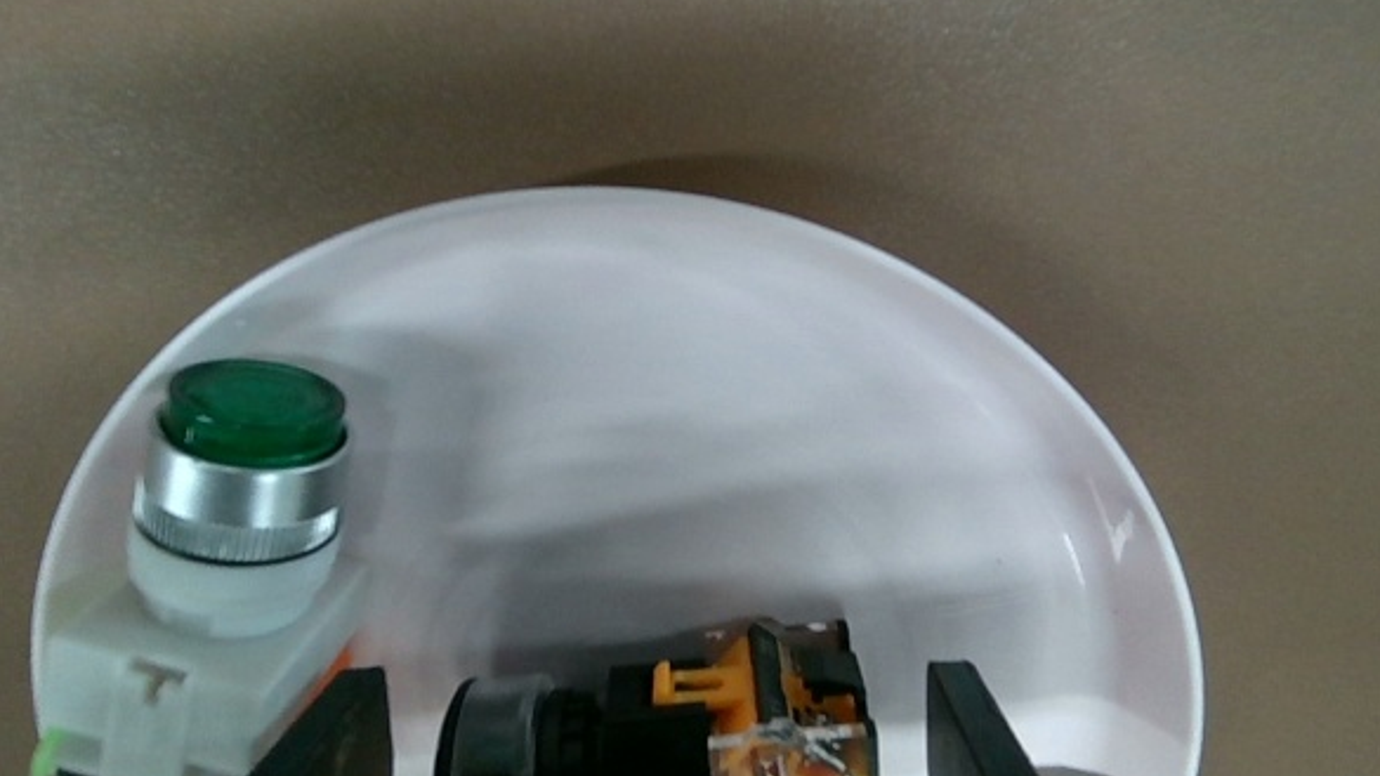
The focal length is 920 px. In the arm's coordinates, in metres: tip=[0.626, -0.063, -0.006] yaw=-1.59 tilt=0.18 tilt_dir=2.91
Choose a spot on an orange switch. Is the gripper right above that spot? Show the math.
Orange switch: pixel (713, 755)
Going straight down, the gripper lands at: (657, 680)
Offset right in the image ~ 0.011 m
Offset up in the image ~ 0.003 m
Image right, in the arm's axes = (cos(yaw), sin(yaw)) = (cos(-1.59), sin(-1.59)) = (-0.019, -1.000)
Image up, in the arm's axes = (-sin(yaw), cos(yaw)) = (1.000, -0.019)
Move = offset right * image right + offset up * image up = 0.011 * (-0.019, -1.000) + 0.003 * (1.000, -0.019) = (0.003, -0.011) m
New position = tip + move = (0.626, -0.063) + (0.003, -0.011) = (0.629, -0.074) m
Distance to move = sqrt(0.003**2 + (-0.011)**2) = 0.011 m
Lined up (within 0.02 m)? 0.011 < 0.02, so yes
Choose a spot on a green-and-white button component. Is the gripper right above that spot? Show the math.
Green-and-white button component: pixel (220, 560)
Going straight down, the gripper lands at: (657, 680)
Offset right in the image ~ -0.057 m
Offset up in the image ~ 0.040 m
Image right, in the arm's axes = (cos(yaw), sin(yaw)) = (cos(-1.59), sin(-1.59)) = (-0.019, -1.000)
Image up, in the arm's axes = (-sin(yaw), cos(yaw)) = (1.000, -0.019)
Move = offset right * image right + offset up * image up = -0.057 * (-0.019, -1.000) + 0.040 * (1.000, -0.019) = (0.041, 0.056) m
New position = tip + move = (0.626, -0.063) + (0.041, 0.056) = (0.667, -0.007) m
Distance to move = sqrt(0.041**2 + 0.056**2) = 0.069 m
Lined up (within 0.02 m)? 0.069 >= 0.02, so no
